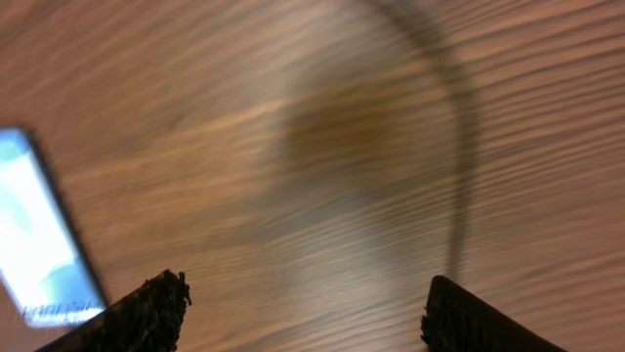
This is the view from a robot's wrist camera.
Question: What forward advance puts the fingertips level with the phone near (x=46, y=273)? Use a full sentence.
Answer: The fingertips would draw level with the phone near (x=46, y=273) after a forward move of 11.8 centimeters.

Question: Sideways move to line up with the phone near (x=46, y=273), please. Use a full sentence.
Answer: Lining my fingers up with the phone near (x=46, y=273) takes a sideways move of 20.7 centimeters left.

